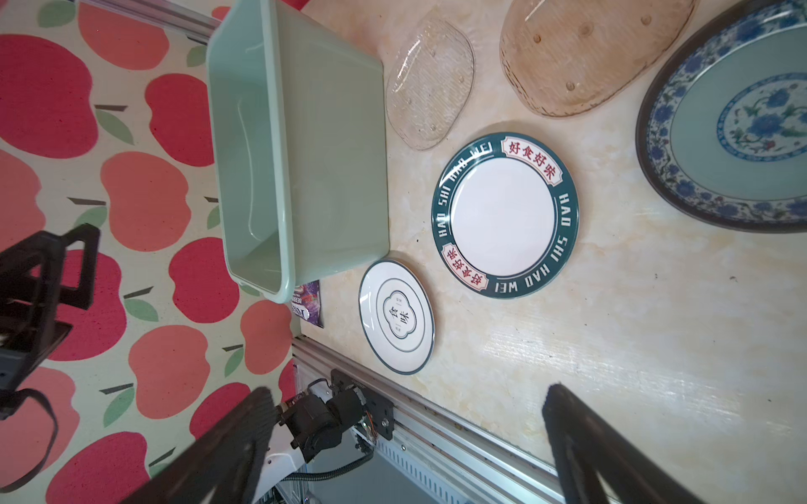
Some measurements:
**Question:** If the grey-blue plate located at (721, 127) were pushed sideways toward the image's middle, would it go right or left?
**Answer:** Left

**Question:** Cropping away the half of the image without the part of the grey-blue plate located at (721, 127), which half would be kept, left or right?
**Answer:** Right

